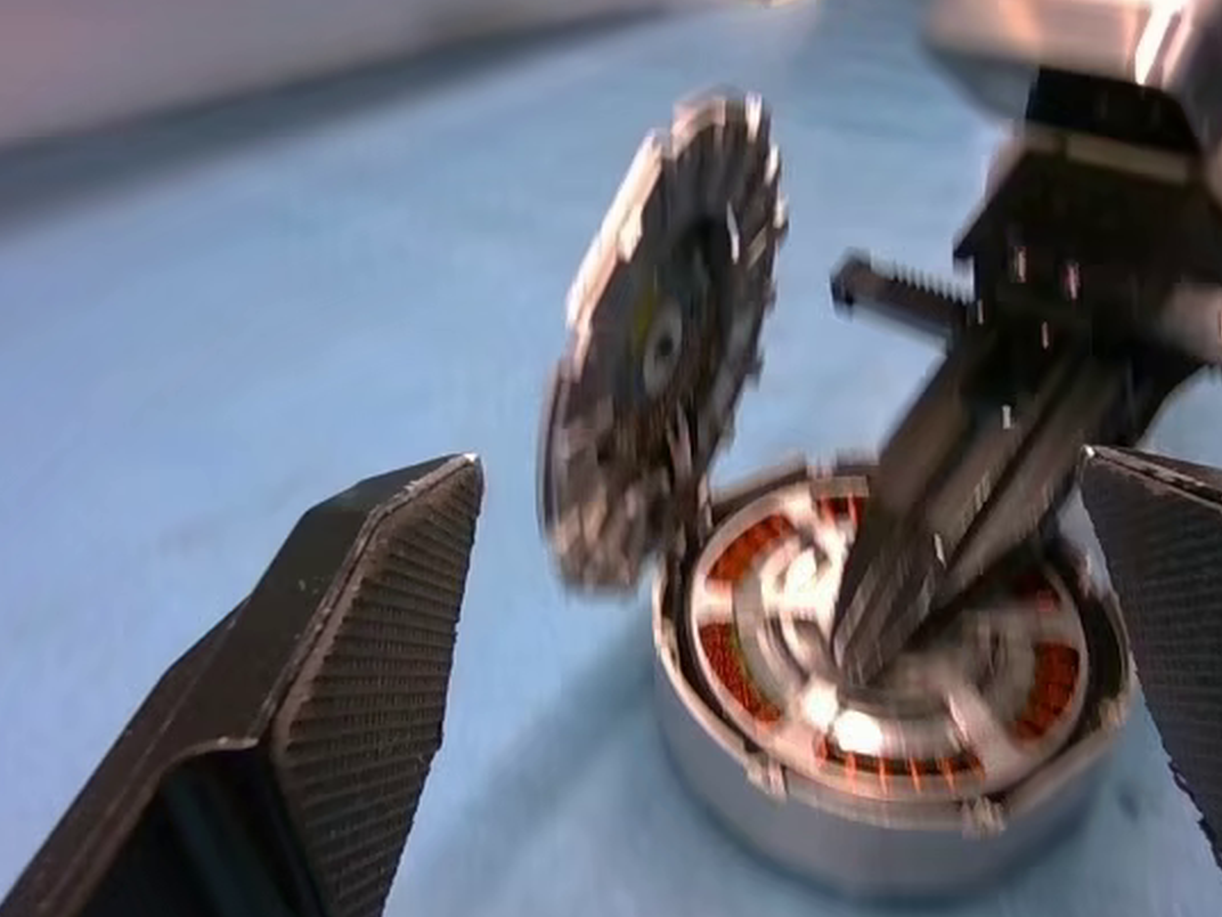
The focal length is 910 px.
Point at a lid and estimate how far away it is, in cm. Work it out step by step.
Position in the image: (669, 302)
Edge pixels: (608, 587), (714, 94)
Span in pixels = sqrt((714 - 608)^2 + (587 - 94)^2) = 504 px
Actual span: about 8.7 cm
Distance from the camera = focal length * actual span / span in pixels = 910 * 8.7 / 504 = 15.7 cm
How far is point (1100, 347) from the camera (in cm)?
16.5
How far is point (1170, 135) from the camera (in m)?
0.148
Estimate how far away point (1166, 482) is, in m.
0.089
